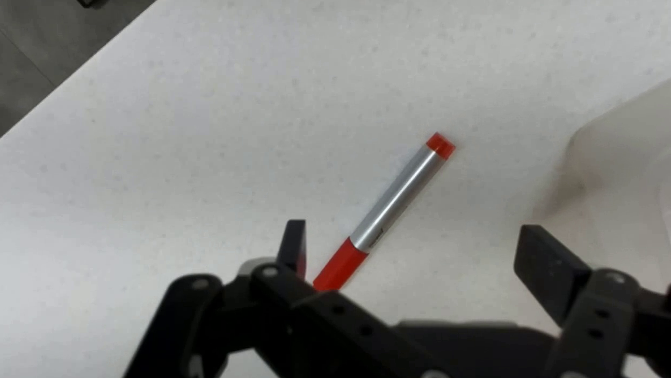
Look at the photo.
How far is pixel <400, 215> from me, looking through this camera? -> Approximately 25.8 centimeters.
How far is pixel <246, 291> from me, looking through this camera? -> Approximately 11.3 centimeters.
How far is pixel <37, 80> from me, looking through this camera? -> Approximately 101.5 centimeters.
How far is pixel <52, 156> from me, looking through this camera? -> Approximately 24.6 centimeters.
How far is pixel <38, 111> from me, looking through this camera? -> Approximately 23.5 centimeters.
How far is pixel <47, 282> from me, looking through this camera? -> Approximately 28.3 centimeters.
